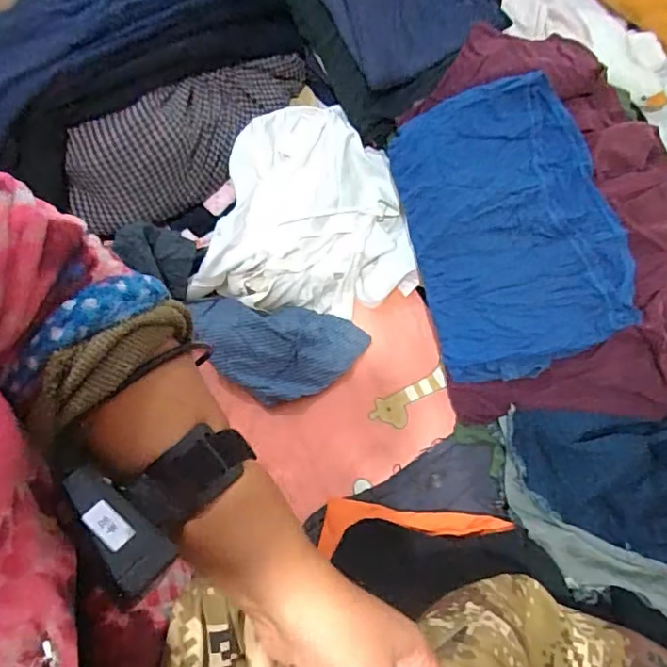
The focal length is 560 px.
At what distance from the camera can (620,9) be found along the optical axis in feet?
4.289

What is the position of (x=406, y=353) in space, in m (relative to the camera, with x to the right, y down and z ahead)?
(0.131, 0.036, 1.013)

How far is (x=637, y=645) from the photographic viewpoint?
0.598 metres

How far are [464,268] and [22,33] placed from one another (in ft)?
2.732

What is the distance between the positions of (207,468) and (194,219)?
33.93 inches

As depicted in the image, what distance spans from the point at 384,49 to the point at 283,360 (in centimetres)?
63.4

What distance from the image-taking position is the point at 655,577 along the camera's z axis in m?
0.736

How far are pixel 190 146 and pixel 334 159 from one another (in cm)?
25.7

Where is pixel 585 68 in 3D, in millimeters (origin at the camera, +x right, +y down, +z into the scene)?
(396, -417, 885)

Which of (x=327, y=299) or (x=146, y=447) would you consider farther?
(x=327, y=299)

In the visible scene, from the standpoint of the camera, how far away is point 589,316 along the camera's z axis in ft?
2.692

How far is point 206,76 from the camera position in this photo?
1038 millimetres

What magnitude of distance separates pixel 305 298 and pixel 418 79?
43.8 centimetres

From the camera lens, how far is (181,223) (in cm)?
107.7

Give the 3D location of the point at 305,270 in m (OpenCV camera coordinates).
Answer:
(-0.049, -0.112, 1.002)

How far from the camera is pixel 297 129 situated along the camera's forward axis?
106.0 centimetres

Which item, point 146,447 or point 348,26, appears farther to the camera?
point 348,26

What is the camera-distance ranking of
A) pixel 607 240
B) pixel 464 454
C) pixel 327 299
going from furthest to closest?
1. pixel 327 299
2. pixel 464 454
3. pixel 607 240

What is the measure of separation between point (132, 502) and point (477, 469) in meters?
0.707

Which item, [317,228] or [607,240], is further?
[317,228]

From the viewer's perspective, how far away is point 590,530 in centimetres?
79.5

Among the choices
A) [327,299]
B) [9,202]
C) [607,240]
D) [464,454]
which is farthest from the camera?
[327,299]

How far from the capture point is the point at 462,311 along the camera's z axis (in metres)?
0.891
